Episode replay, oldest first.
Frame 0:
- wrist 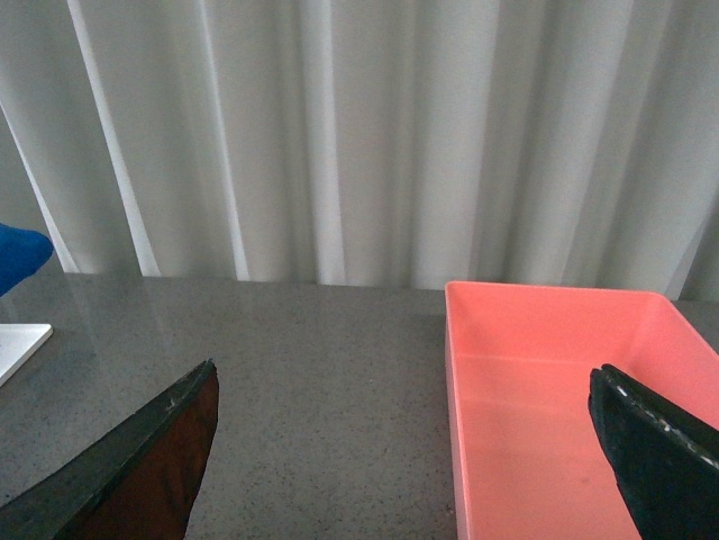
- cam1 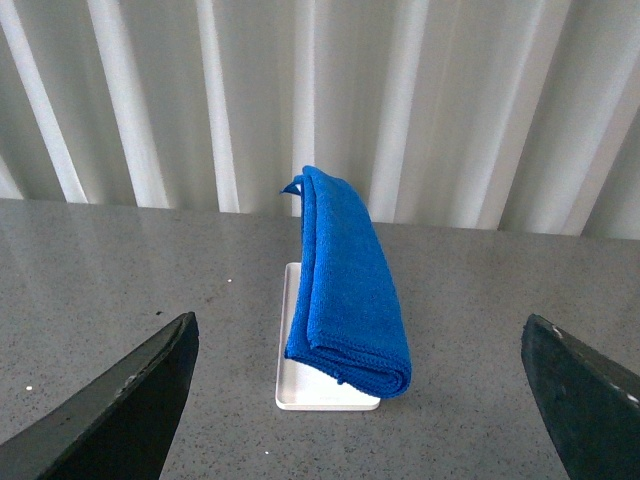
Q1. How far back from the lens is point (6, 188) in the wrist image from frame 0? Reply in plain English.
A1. From where the picture was taken, point (6, 188) in the wrist image from frame 0 is about 70.4 cm away.

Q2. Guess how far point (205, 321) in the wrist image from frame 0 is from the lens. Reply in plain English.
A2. From where the picture was taken, point (205, 321) in the wrist image from frame 0 is about 63.6 cm away.

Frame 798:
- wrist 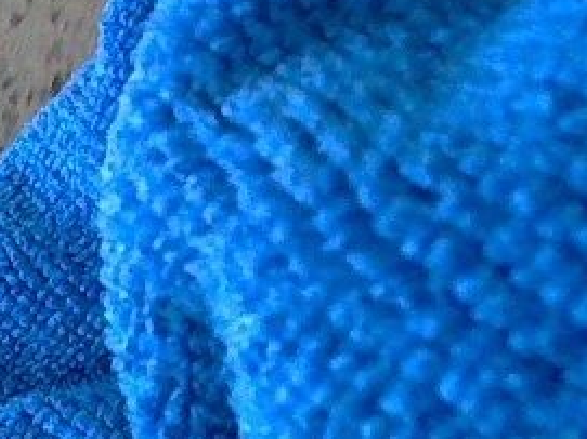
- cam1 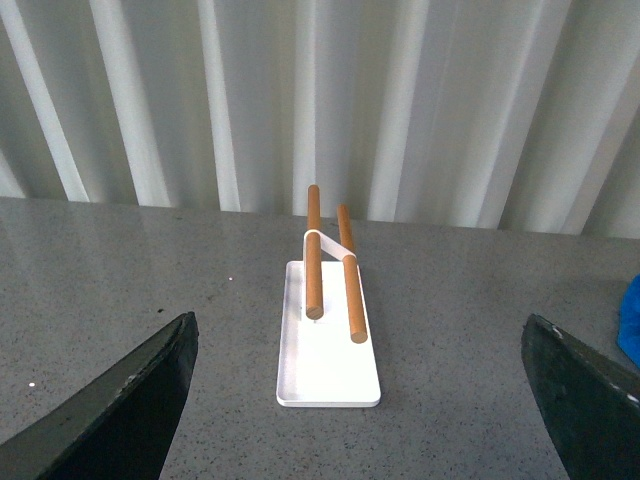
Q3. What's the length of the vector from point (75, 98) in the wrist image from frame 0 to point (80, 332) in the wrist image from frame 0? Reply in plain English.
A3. Taking depth into account, point (75, 98) in the wrist image from frame 0 and point (80, 332) in the wrist image from frame 0 are 33.5 cm apart.

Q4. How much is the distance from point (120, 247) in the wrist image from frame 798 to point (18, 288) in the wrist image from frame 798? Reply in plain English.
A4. The vector from point (120, 247) in the wrist image from frame 798 to point (18, 288) in the wrist image from frame 798 has a length of 4.0 cm.

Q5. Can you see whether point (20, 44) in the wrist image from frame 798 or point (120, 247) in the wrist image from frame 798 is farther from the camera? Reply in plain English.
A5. Given point (20, 44) in the wrist image from frame 798 and point (120, 247) in the wrist image from frame 798, the farther one from the lens is point (20, 44) in the wrist image from frame 798.

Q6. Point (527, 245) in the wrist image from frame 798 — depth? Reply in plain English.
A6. In camera coordinates, point (527, 245) in the wrist image from frame 798 has a depth of 5.8 cm.

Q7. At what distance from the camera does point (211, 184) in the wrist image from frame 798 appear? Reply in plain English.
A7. By my estimate, point (211, 184) in the wrist image from frame 798 is 6.3 cm from the camera.

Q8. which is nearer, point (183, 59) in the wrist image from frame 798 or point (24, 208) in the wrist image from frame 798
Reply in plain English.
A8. Comparing how far point (183, 59) in the wrist image from frame 798 and point (24, 208) in the wrist image from frame 798 are from the camera, the nearer is point (183, 59) in the wrist image from frame 798.

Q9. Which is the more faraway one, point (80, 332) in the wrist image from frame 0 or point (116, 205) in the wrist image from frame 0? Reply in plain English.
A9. When point (80, 332) in the wrist image from frame 0 and point (116, 205) in the wrist image from frame 0 are compared by camera distance, the farther is point (116, 205) in the wrist image from frame 0.

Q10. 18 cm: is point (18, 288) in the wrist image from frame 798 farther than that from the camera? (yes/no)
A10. no

